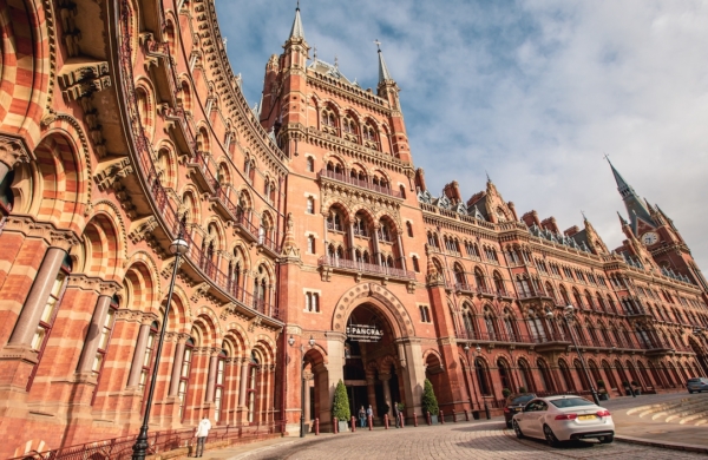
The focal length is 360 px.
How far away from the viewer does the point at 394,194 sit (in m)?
32.8

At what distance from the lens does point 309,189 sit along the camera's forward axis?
28.4 m

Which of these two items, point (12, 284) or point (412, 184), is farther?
point (412, 184)

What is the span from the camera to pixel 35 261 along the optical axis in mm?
7277

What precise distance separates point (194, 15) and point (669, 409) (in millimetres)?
31238

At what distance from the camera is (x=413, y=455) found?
9500 millimetres

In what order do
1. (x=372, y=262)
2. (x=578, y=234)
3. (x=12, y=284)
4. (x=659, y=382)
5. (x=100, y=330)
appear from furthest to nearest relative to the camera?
(x=578, y=234) → (x=659, y=382) → (x=372, y=262) → (x=100, y=330) → (x=12, y=284)

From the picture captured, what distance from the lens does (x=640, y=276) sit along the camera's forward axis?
5469cm

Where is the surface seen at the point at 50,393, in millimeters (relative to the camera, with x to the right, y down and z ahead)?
(-6868, 3694, 8234)

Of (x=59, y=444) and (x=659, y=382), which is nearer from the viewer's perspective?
(x=59, y=444)

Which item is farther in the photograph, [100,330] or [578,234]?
[578,234]

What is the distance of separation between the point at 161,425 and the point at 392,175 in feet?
89.3

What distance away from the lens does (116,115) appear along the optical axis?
8.73 m

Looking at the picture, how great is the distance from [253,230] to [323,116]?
16797 mm

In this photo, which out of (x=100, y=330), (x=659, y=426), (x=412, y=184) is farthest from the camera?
(x=412, y=184)

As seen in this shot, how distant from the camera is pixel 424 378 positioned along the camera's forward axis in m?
25.1

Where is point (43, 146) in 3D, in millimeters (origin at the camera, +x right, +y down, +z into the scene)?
(-6711, -1796, 7863)

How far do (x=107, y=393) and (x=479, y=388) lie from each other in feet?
91.3

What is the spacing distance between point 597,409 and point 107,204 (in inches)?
548

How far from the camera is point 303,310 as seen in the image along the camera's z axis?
927 inches

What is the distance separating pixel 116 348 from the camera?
10805 mm

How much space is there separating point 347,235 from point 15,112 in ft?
75.9

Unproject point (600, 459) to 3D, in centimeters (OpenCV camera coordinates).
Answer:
(489, 456, 723)
